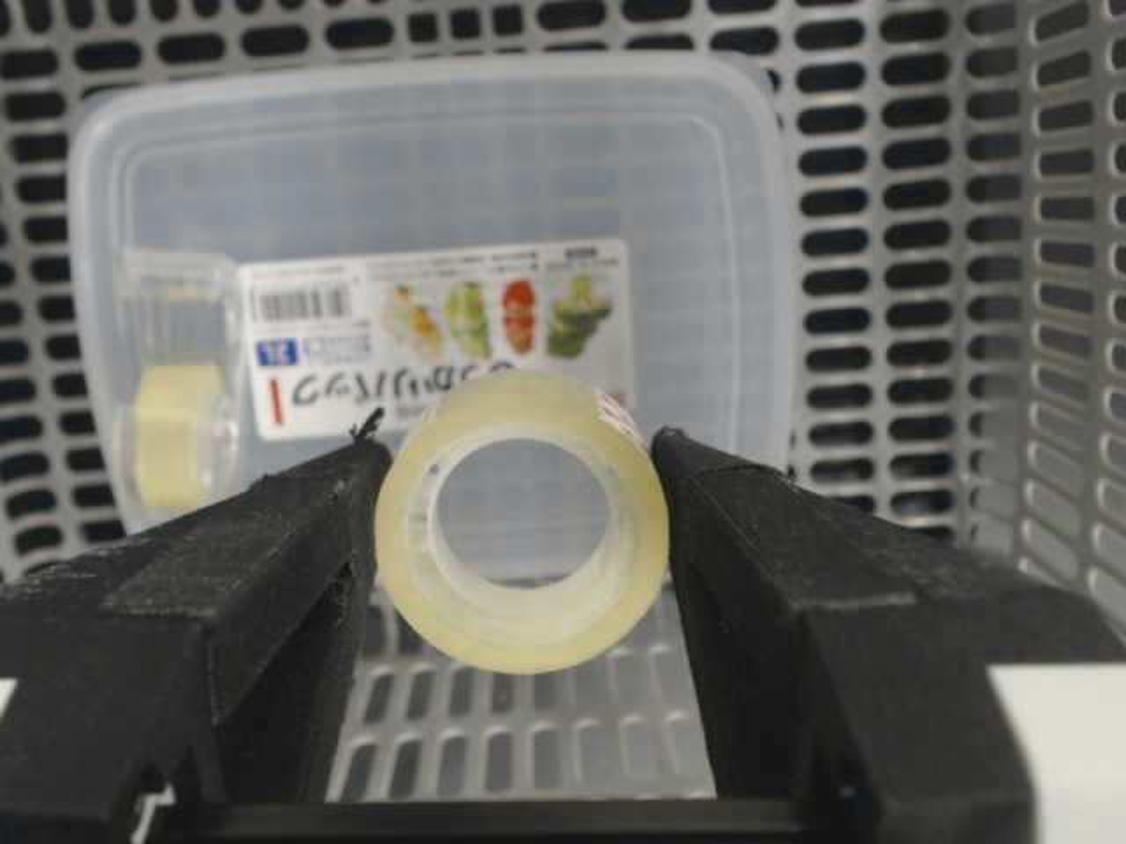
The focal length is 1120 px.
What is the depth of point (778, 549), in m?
0.107
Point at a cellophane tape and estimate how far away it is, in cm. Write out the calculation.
Pixel: (523, 619)
Edges: (375, 522), (667, 522)
Apparent size = 667 − 375 = 292 px
Physical size ≈ 3.8 cm
Depth = focal length × physical size ÷ apparent size = 1120 × 3.8 ÷ 292 = 14.6 cm
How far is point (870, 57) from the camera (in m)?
0.383
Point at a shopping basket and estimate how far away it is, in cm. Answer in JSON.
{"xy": [986, 264], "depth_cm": 40.1}
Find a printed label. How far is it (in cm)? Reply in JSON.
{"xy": [475, 324], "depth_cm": 32.7}
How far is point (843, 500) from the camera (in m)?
0.436
